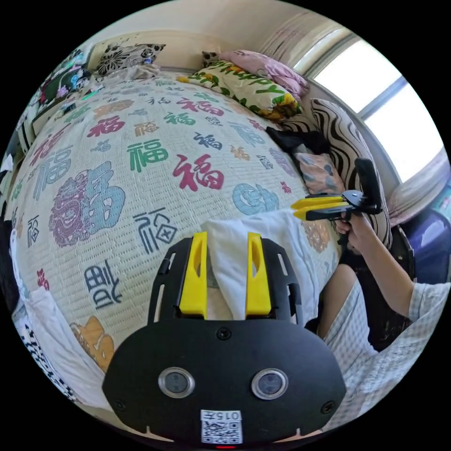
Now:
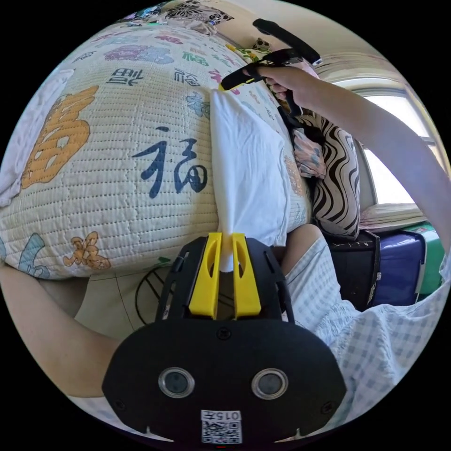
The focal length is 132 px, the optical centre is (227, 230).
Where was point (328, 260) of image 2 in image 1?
[362, 309]
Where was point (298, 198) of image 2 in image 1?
[324, 253]
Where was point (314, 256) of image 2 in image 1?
[348, 313]
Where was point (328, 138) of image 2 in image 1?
[332, 140]
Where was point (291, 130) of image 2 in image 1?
[292, 155]
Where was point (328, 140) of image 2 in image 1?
[333, 142]
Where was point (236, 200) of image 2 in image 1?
hidden
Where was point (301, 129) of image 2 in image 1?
[302, 147]
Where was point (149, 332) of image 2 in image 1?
on the gripper
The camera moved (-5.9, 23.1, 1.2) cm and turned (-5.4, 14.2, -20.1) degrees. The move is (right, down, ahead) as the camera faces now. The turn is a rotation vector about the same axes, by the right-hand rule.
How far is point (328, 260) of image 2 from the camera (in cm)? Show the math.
Same point in image 1: (362, 309)
Lens distortion: too large to triangulate
Depth ≈ 31.1 cm
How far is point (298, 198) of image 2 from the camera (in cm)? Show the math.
Same point in image 1: (324, 253)
Lens distortion: too large to triangulate
Depth ≈ 40.3 cm
